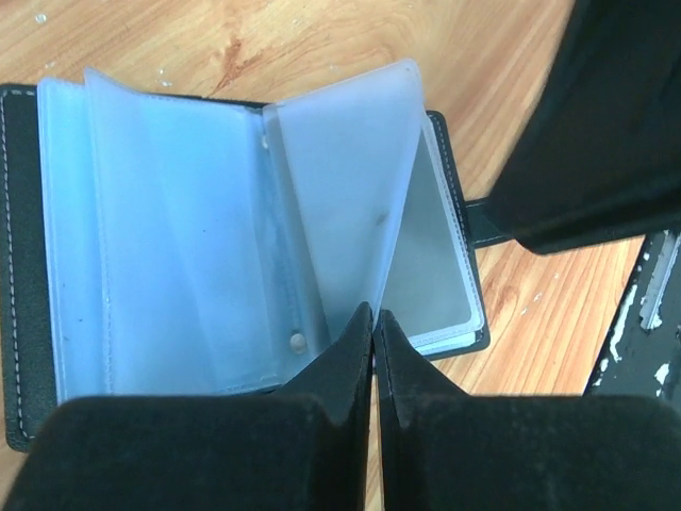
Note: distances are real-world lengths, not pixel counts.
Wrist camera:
The Euclidean distance from the spot at pixel x=83, y=254 to the spot at pixel x=39, y=257 measures 20 millimeters.
From the camera's viewpoint, the farther of the spot at pixel x=490, y=334 and the spot at pixel x=242, y=274 is the spot at pixel x=490, y=334.
From the lens, the spot at pixel x=293, y=153 is about 164 millimeters away.
A string stretched from the spot at pixel x=81, y=20 to the spot at pixel x=293, y=153 would measure 82 millimeters.
